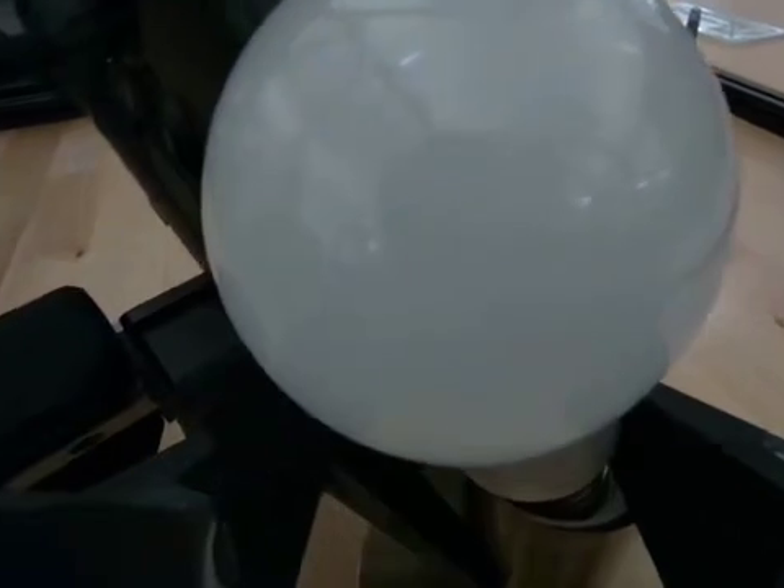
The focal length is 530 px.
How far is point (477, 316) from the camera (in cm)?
5.2
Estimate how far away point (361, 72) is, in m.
0.054
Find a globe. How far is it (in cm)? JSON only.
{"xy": [467, 229], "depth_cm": 5.1}
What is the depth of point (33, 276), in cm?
29.0
